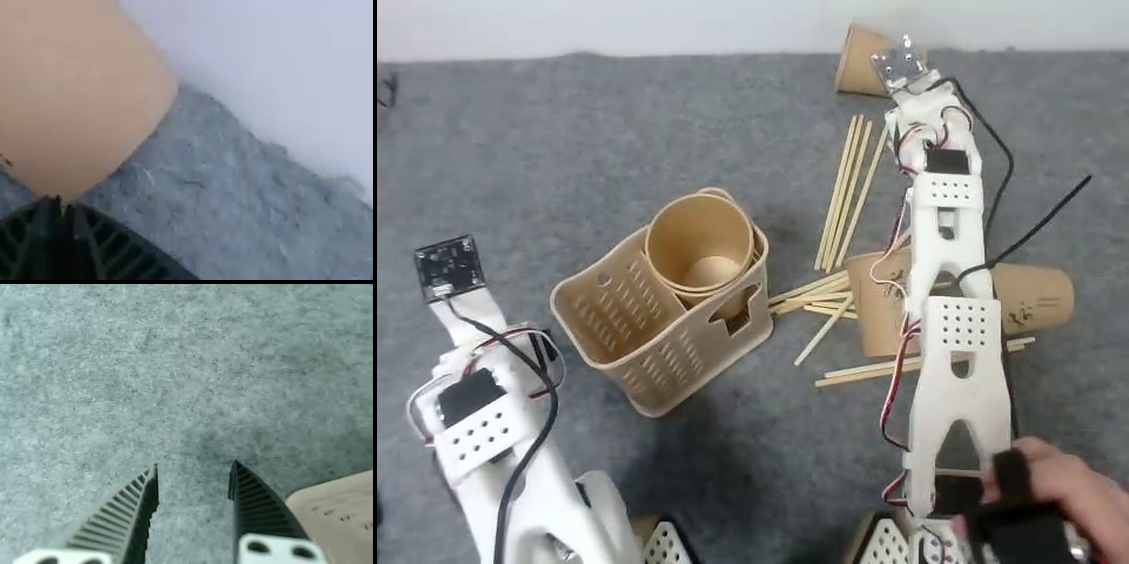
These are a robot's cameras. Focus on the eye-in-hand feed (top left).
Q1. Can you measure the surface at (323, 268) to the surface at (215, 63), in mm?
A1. roughly 87 millimetres

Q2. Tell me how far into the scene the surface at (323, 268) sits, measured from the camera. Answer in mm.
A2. roughly 250 millimetres

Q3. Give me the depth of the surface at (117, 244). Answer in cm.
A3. roughly 11.7 centimetres

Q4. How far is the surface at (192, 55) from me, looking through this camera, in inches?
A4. roughly 10.1 inches

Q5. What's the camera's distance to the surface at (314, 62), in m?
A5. roughly 0.260 metres

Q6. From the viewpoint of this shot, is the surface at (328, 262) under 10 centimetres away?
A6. no

